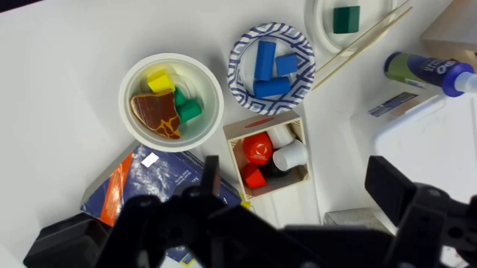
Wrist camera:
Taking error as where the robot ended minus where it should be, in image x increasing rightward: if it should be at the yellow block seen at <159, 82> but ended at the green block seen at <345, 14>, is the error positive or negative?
Positive
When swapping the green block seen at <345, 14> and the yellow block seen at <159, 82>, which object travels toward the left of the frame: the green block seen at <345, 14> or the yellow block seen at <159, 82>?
The green block
